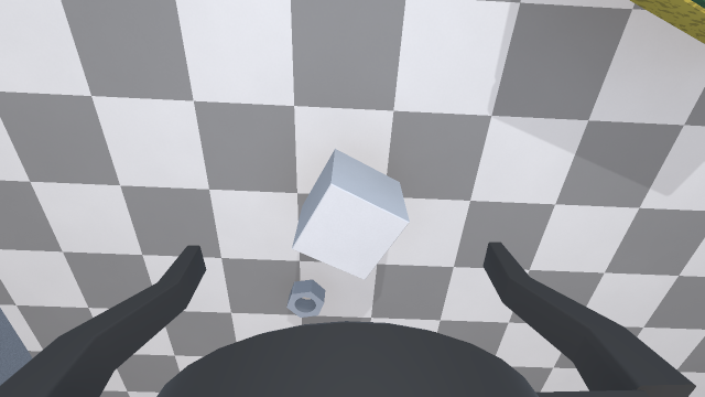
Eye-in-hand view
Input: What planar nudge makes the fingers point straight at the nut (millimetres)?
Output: 24 mm to the left; 80 mm down
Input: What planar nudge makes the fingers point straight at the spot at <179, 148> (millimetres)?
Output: 78 mm to the left; 18 mm up
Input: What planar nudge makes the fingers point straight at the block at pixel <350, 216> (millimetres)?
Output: 2 mm to the right; 3 mm up
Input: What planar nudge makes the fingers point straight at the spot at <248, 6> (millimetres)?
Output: 36 mm to the left; 76 mm up
